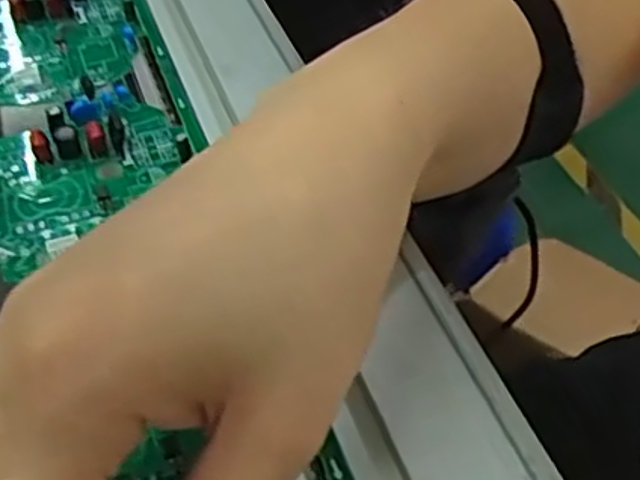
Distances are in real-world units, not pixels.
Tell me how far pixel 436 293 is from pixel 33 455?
0.416 ft

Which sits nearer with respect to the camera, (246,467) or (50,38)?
(246,467)

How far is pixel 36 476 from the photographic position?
15.3cm

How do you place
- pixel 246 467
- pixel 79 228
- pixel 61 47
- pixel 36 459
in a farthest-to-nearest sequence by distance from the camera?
pixel 61 47 > pixel 79 228 > pixel 246 467 > pixel 36 459

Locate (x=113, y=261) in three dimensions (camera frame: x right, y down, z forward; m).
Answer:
(-0.040, 0.004, 0.167)

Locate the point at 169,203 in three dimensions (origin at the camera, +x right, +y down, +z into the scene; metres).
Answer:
(-0.033, -0.008, 0.187)

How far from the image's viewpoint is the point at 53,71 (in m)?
0.349

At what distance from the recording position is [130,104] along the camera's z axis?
334 mm

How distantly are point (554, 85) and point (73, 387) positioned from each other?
0.639 ft

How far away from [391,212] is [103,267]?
2.63 inches

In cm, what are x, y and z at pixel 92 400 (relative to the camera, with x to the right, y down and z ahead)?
(-4.1, 2.9, 15.4)

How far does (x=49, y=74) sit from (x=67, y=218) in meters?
0.085

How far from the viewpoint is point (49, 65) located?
351 millimetres

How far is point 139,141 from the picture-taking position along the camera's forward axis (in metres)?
0.321

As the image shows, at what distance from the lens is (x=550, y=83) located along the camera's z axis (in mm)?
283

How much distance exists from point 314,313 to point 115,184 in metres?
0.150

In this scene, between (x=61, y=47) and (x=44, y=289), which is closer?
(x=44, y=289)

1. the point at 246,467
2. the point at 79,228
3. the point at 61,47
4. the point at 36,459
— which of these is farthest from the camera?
the point at 61,47

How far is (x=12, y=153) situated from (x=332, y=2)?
478mm

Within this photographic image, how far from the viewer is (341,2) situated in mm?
746

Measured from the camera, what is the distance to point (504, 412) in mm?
231

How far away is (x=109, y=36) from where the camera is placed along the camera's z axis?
0.368 metres

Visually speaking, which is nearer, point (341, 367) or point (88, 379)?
point (88, 379)
